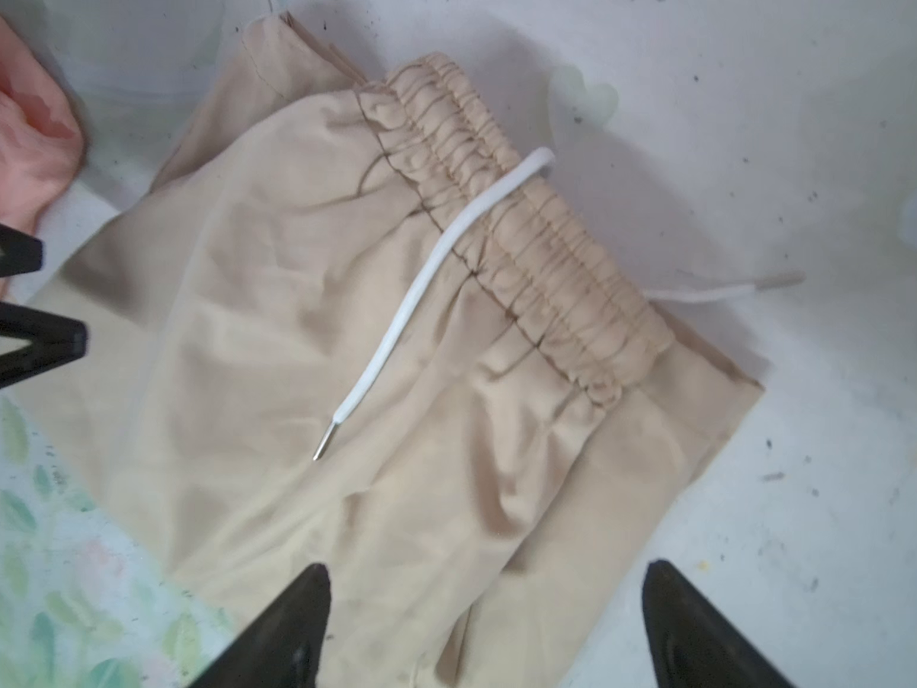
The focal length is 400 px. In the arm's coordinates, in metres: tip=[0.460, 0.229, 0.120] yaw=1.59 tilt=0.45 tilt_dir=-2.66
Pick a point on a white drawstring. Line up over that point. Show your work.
White drawstring: at (422, 282)
Spot straight below the gripper: (519, 476)
Offset right in the image ≈ -0.038 m
Offset up in the image ≈ 0.073 m
Image right, in the arm's axes = (cos(yaw), sin(yaw)) = (cos(1.59), sin(1.59)) = (-0.019, 1.000)
Image up, in the arm's axes = (-sin(yaw), cos(yaw)) = (-1.000, -0.019)
Move = offset right × image right + offset up × image up = -0.038 × (-0.019, 1.000) + 0.073 × (-1.000, -0.019) = (-0.072, -0.039) m
Target = tip + move = (0.460, 0.229) + (-0.072, -0.039) = (0.388, 0.190) m
Distance to move = √((-0.072)² + (-0.039)²) = 0.082 m
Already lined up (within 0.02 m)? 0.082 ≥ 0.02, so no
